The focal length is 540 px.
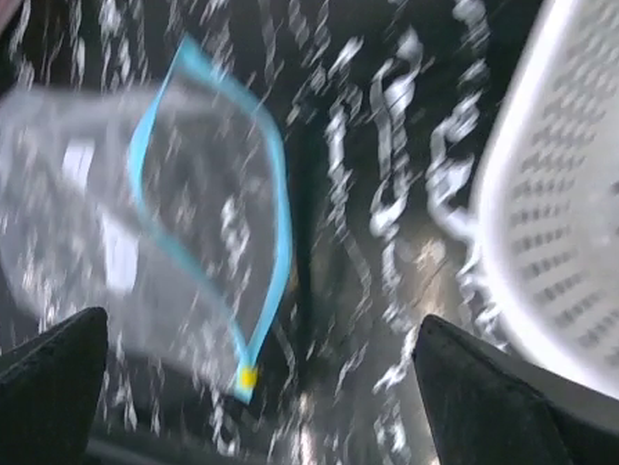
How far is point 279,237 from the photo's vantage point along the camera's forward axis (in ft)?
1.277

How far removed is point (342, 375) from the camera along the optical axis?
0.368m

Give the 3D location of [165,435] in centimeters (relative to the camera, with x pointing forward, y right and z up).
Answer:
(47.4, -13.0, -18.3)

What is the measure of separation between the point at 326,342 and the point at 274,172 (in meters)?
0.126

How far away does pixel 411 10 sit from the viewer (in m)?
0.334

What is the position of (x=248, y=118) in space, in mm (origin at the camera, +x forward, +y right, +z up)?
(407, -46, 85)

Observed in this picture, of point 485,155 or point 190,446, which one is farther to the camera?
point 190,446

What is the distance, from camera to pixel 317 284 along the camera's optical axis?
377mm

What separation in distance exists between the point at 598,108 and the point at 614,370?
0.115m

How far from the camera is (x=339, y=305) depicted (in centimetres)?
36.7

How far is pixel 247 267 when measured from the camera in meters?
0.412

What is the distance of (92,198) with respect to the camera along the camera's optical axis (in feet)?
1.576

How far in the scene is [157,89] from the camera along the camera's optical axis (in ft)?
1.520

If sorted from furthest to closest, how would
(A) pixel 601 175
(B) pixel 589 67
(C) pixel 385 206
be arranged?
1. (C) pixel 385 206
2. (A) pixel 601 175
3. (B) pixel 589 67

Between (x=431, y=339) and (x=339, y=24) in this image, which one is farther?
(x=339, y=24)

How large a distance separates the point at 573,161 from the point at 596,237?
0.044m

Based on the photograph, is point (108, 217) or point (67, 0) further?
point (67, 0)

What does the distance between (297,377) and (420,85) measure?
214 millimetres

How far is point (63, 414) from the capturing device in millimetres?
111

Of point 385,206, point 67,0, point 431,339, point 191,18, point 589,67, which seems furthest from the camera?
point 67,0

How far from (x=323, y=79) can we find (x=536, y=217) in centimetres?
18.3

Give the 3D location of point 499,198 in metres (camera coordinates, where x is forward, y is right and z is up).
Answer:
(0.224, 0.075, 0.013)

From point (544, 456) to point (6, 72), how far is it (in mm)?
692
